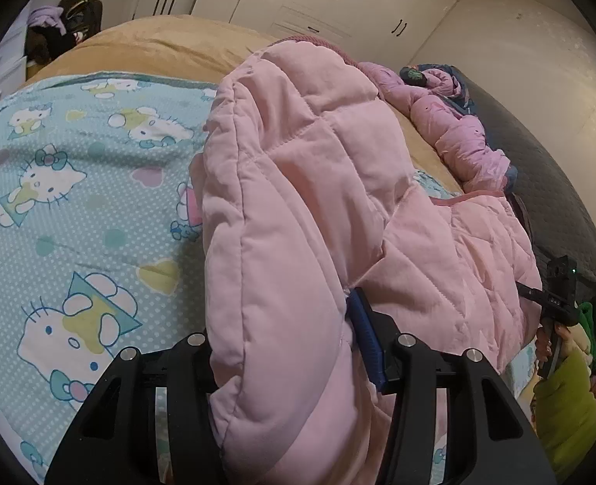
[INFO] point (405, 87) camera range (cm): 110.9
[INFO] distance point (447, 359) to point (129, 321) (cm): 19.1
[INFO] distance point (396, 362) to point (457, 173) (cm): 112.9
[INFO] point (129, 321) observed depth (cm): 13.6
